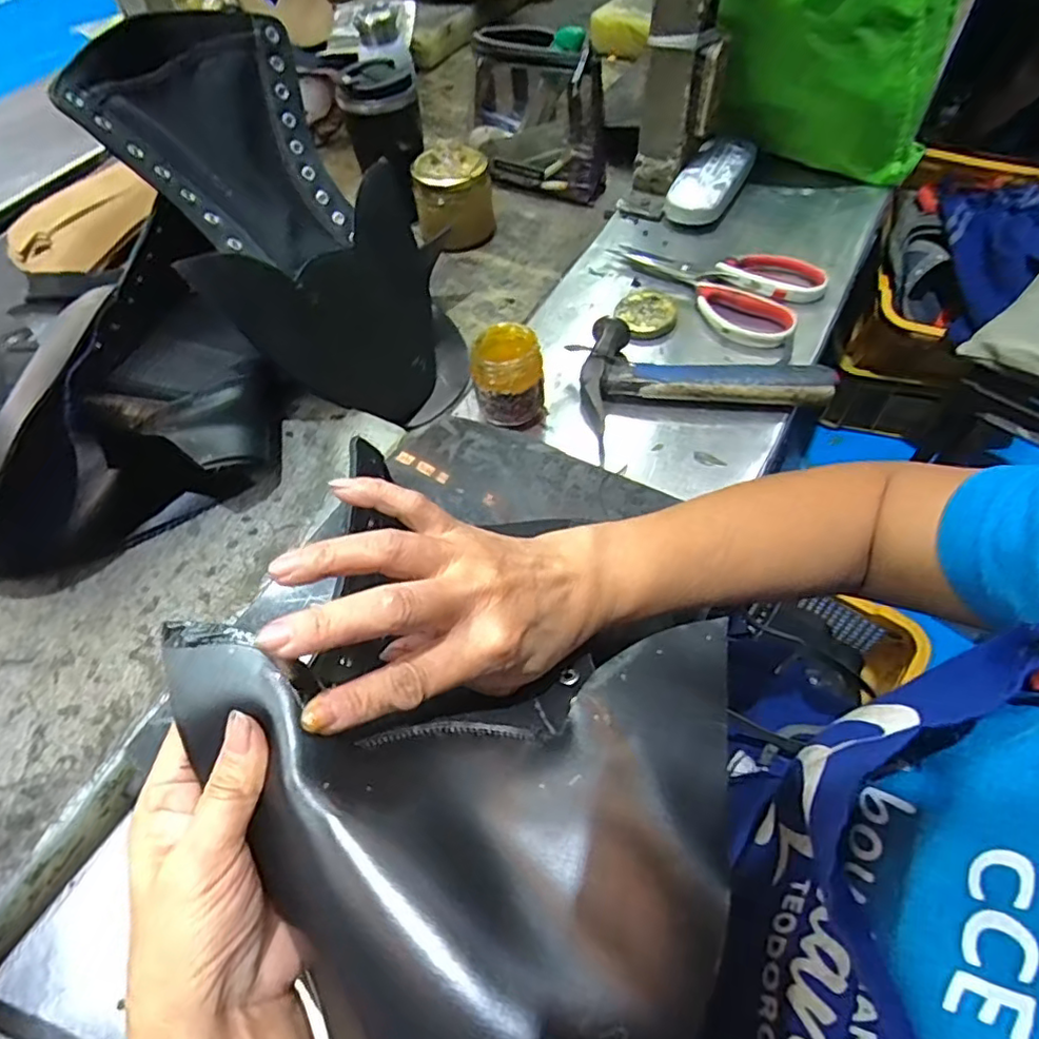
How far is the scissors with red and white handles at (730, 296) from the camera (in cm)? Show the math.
Edges: (625, 263), (827, 277)
Actual size ≈ 19.9 cm
Size in pixels = √((827 − 625)² + (277 − 263)²) = 202 px
Focal length ≈ 630 px
Depth = focal length × actual size ÷ size in pixels = 630 × 19.9 ÷ 202 = 62.1 cm
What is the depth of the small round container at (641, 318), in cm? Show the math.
Edges: (613, 315), (678, 315)
Actual size ≈ 6.2 cm
Size in pixels = 678 − 613 = 65 px
Depth = focal length × actual size ÷ size in pixels = 630 × 6.2 ÷ 65 = 60.1 cm
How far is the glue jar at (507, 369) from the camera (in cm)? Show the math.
Edges: (508, 322), (508, 428)
Actual size ≈ 9.0 cm
Size in pixels = 428 − 322 = 106 px
Depth = focal length × actual size ÷ size in pixels = 630 × 9.0 ÷ 106 = 53.5 cm
